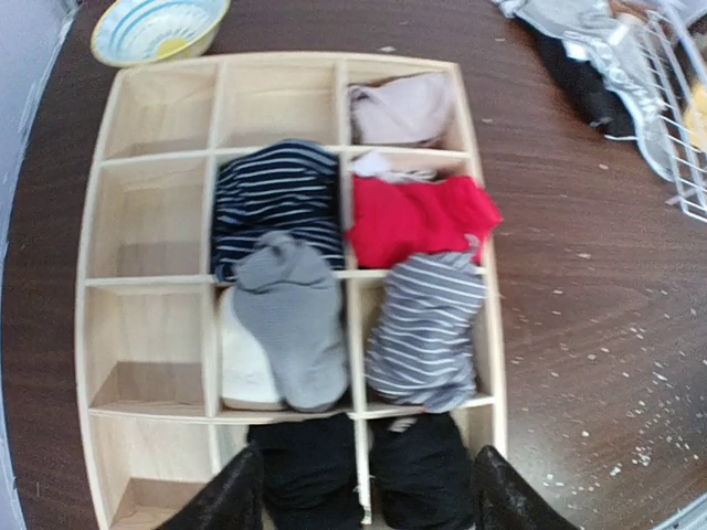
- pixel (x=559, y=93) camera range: 33.3 centimetres
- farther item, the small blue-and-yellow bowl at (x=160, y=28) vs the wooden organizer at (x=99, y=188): The small blue-and-yellow bowl
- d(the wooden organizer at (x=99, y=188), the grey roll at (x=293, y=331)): 16.7 centimetres
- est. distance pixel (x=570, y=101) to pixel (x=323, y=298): 35.1 centimetres
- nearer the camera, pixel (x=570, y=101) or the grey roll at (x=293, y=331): The grey roll at (x=293, y=331)
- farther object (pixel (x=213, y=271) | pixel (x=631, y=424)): Pixel (x=631, y=424)
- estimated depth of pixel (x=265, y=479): 18.4 centimetres
